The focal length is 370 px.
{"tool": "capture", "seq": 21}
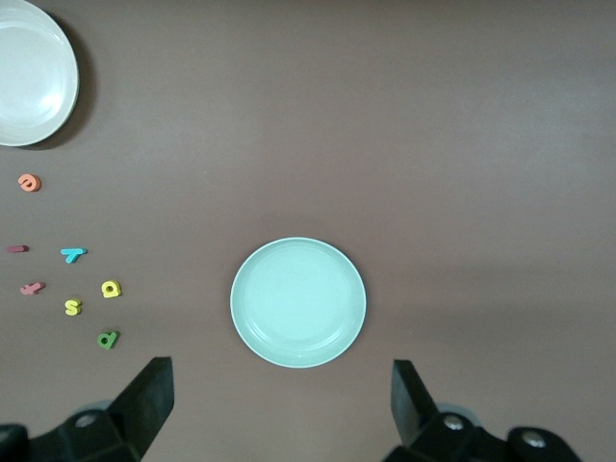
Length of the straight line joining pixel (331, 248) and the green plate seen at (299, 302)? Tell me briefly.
Roughly 10.1cm.
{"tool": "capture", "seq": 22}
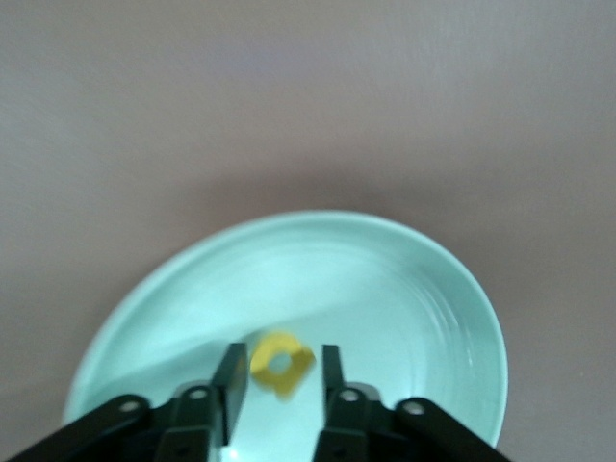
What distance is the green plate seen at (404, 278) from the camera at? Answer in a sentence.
I'd say 17.8cm.
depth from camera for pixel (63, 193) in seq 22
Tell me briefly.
Approximately 15.0cm.
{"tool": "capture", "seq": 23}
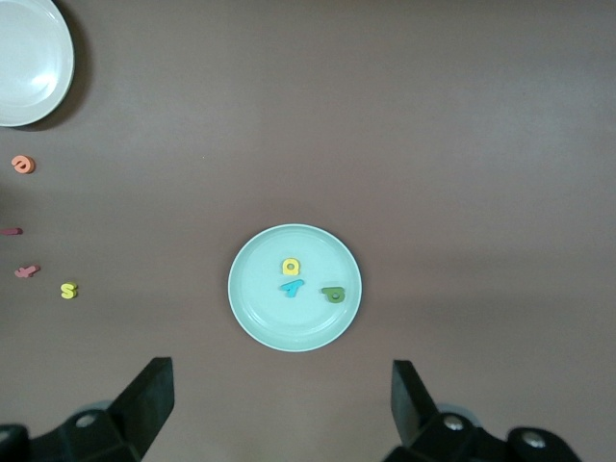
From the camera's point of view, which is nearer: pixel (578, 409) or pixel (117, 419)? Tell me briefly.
pixel (117, 419)
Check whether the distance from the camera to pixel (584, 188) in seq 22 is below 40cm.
Yes.
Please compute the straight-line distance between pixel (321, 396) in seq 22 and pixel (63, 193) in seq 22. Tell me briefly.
Somewhere around 14.7cm.
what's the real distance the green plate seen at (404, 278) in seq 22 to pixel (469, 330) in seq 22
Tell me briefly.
About 4.4cm, straight-line.
